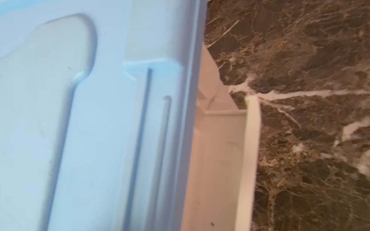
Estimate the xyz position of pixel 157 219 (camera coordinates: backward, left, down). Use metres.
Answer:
(-0.080, 0.009, 0.033)

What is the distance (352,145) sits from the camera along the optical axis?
0.764 feet

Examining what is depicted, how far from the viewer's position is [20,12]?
145mm

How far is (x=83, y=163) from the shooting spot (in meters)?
0.097

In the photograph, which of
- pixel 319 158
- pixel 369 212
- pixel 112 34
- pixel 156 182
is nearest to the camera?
pixel 156 182

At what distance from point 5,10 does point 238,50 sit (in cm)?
23.9

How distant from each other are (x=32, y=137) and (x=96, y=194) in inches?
1.92

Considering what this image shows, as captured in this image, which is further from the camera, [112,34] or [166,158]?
[112,34]

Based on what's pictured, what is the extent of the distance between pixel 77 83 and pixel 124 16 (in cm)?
3.7

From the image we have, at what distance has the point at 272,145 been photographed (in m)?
0.259

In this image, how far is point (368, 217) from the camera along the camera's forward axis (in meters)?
0.212

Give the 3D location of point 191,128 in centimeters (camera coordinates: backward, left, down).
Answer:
(-9.6, -0.1, 0.5)

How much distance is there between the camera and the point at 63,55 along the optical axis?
0.385ft

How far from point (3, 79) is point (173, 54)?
0.353ft

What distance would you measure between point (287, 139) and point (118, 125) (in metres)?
0.196

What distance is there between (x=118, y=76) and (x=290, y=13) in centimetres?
24.4

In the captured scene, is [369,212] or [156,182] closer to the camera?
[156,182]

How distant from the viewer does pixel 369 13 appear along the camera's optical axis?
26.4 centimetres

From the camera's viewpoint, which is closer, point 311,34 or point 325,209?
point 325,209

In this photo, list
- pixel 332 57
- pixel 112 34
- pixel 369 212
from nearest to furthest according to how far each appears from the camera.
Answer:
pixel 112 34 < pixel 369 212 < pixel 332 57

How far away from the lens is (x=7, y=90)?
0.409 ft

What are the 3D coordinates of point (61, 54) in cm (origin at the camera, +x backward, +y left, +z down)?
(-11.7, 6.2, -3.0)

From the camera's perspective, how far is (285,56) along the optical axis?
0.285m
